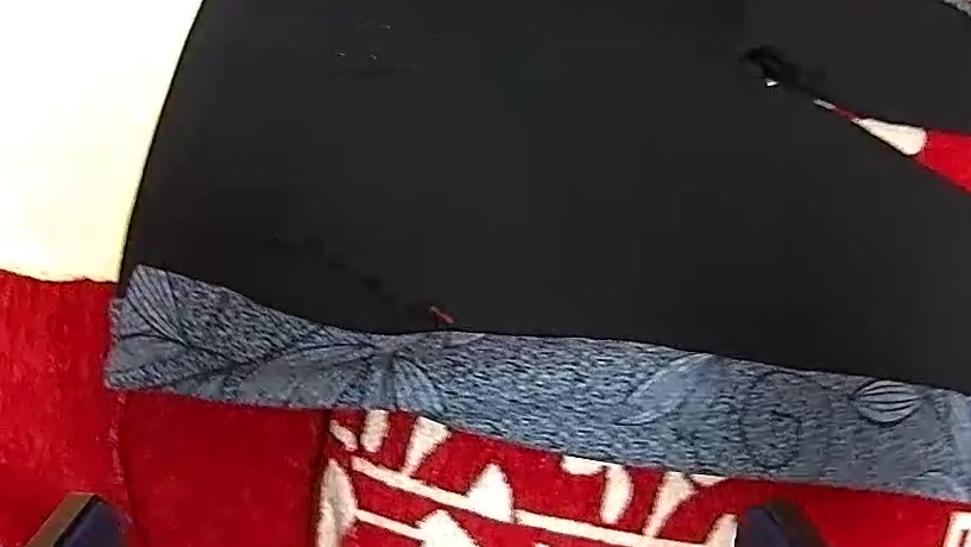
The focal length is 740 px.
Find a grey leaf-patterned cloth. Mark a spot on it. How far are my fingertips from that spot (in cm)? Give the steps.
Where the fingertips would meet: at (421, 479), depth ≈ 13.1 cm
Grey leaf-patterned cloth: at (619, 402), depth ≈ 29.1 cm
Forward = object depth - fingertip depth = 29.1 - 13.1 = 16.0 cm
Right of the fingertips ≈ 8.1 cm
Down from the fingertips ≈ 1.2 cm
Total distance = √(forward² + right² + down²) = √(16.0² + 8.1² + 1.2²) = 18.0 cm
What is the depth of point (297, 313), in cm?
29.9
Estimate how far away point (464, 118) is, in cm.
34.1
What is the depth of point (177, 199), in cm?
31.6
